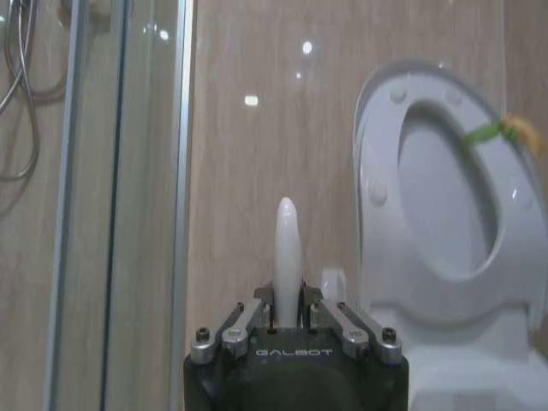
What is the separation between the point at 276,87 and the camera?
886 millimetres

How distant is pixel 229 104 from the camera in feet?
2.835

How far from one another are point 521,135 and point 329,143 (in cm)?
46.3

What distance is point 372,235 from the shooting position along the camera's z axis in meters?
0.500

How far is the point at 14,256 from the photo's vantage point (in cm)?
75.2

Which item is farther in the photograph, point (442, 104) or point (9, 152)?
point (9, 152)

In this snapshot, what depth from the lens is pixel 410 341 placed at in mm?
540

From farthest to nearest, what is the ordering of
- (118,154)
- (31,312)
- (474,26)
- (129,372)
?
1. (474,26)
2. (31,312)
3. (129,372)
4. (118,154)

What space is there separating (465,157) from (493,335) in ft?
0.938

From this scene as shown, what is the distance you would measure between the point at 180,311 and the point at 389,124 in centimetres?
63.8

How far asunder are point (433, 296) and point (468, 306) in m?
0.077

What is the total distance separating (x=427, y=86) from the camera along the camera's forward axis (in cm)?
65.3

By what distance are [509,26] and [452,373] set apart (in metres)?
0.966

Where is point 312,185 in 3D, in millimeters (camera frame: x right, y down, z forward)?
(112, -47, 844)

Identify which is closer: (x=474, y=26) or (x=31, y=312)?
(x=31, y=312)

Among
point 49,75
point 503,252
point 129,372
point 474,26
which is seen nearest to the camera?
point 503,252

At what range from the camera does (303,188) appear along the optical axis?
83.9 centimetres

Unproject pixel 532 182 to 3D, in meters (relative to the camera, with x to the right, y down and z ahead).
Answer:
(0.513, -0.033, 0.542)

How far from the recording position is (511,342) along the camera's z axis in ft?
1.764

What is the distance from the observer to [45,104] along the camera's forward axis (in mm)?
825

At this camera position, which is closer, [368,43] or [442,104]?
[442,104]

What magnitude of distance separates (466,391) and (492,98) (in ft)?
2.539

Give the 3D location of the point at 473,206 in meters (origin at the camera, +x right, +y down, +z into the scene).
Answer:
(0.432, 0.003, 0.592)
